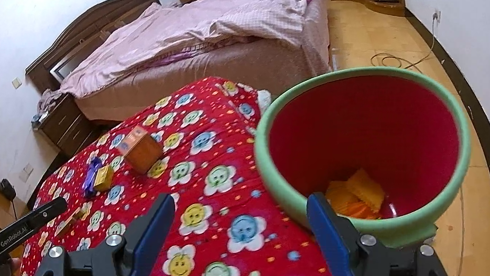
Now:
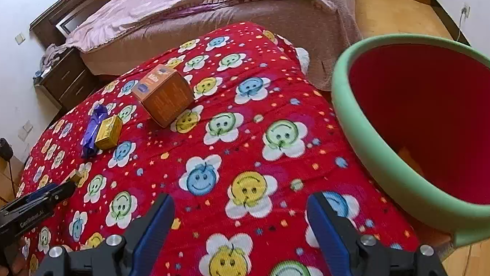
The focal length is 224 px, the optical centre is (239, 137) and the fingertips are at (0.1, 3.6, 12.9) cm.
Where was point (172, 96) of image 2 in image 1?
[146, 151]
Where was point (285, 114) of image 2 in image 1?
[222, 160]
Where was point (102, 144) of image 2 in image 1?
[99, 187]
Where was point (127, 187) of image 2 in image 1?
[118, 218]
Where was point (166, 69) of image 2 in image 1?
[141, 130]
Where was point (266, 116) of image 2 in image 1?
[210, 163]
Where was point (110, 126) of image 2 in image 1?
[105, 173]
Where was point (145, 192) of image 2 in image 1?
[130, 221]
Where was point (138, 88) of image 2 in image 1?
[121, 146]
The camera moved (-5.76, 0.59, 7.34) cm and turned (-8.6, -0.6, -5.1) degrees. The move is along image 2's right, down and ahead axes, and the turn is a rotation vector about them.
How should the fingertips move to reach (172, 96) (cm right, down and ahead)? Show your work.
Match in image 1: (146, 151)
Lens distortion: too large to triangulate
Depth ~ 22.0 cm
Right of the camera ~ -6.9 cm
Down from the camera ~ -4.2 cm
From the fingertips = (right, down, depth) - fingertips = (-6.9, -4.2, 22.0) - (0.1, 3.6, 12.9) = (-7.0, -7.8, 9.1) cm
Would closing now pinch that exact spot? no
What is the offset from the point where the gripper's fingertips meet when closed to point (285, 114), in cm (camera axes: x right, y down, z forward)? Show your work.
Match in image 1: (222, 160)
Lens distortion: small
With the camera's turn undone = (222, 160) rotated by (8.6, 0.6, 5.1) degrees = (224, 125)
Disparity in x = 224 - 285 = -61 px
Pixels from centre = 224 - 239 = -15 px
Depth = (focal length * move right - pixels from centre * move ahead) / disparity = (224 * (-5.76) - (-15) * 7.34) / (-61) = (-1290.24 - (-110.1)) / (-61) = -1180.14 / (-61) = 19.3 cm
Right of the camera = (x - centre x) * depth / focal length = (285 - 239) * 19.3 / 224 = 4.0 cm
Down from the camera = (y - centre y) * depth / focal length = (114 - 137) * 19.3 / 224 = -2.0 cm
From the fingertips = (right, down, depth) - fingertips = (4.0, -2.0, 19.3) - (0.1, 3.6, 12.9) = (3.9, -5.6, 6.4) cm
Would closing now pinch that exact spot? no
